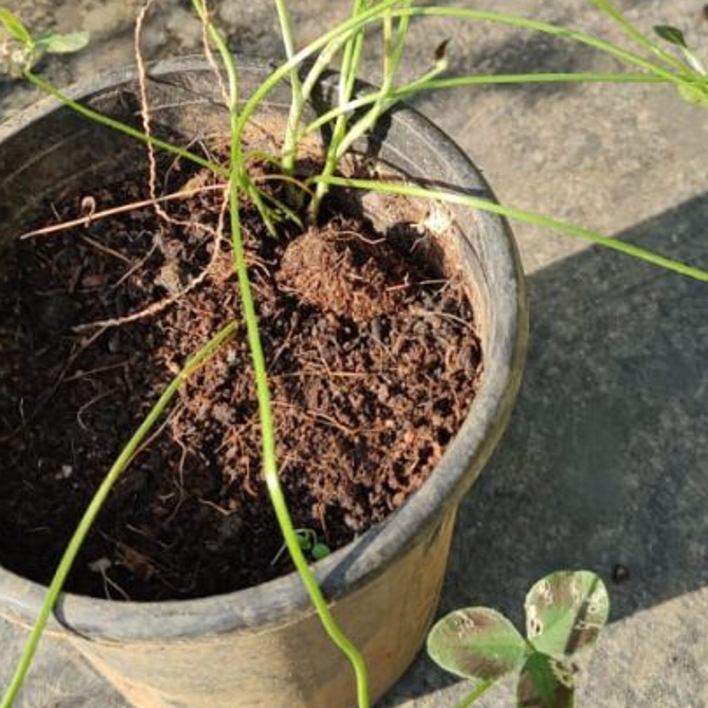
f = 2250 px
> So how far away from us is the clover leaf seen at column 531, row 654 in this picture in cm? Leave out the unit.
51.9
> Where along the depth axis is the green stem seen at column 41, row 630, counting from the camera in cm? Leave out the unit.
52.1
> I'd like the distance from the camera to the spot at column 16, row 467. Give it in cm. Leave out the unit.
59.8
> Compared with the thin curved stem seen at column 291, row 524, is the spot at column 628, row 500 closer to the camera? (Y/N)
N
